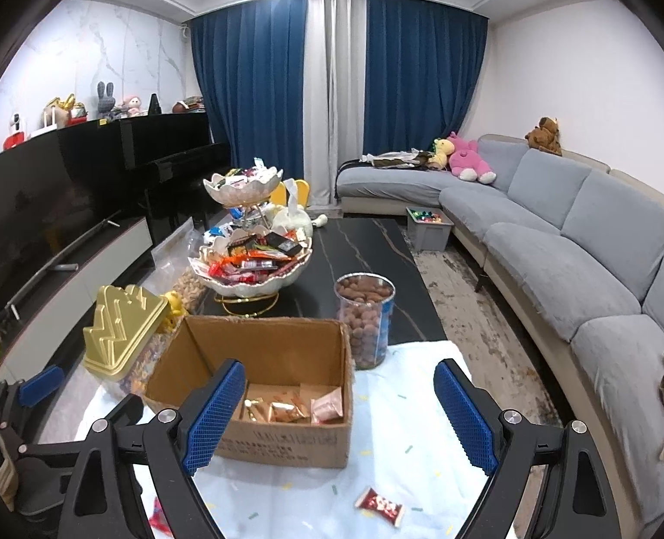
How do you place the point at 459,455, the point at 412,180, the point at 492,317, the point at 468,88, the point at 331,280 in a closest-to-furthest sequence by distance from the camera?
the point at 459,455 → the point at 331,280 → the point at 492,317 → the point at 412,180 → the point at 468,88

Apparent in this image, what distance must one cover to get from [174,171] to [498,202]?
6.974 feet

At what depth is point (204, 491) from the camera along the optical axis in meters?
0.24

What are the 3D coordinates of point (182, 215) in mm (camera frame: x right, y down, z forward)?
(-1211, -455, 1892)

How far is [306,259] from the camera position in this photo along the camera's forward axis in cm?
56.6

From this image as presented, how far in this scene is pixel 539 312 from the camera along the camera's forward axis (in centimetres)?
70.8

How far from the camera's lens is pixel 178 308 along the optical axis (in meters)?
0.52

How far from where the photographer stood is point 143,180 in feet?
4.43

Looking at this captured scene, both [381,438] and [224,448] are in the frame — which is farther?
[381,438]

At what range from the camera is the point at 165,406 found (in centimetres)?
21.3

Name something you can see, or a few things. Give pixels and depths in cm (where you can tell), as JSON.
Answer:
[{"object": "grey sofa", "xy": [573, 256]}, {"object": "open cardboard box", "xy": [289, 442], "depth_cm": 22.6}]

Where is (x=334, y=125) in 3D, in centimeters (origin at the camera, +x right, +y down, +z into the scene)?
(1.2, -135.7, 225.4)

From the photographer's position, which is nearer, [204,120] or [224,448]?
[224,448]

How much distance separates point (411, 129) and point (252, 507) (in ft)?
9.25

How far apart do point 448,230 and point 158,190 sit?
1997 mm

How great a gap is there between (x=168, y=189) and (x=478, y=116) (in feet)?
9.73

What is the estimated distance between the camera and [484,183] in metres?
1.86

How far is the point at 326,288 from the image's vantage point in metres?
0.66
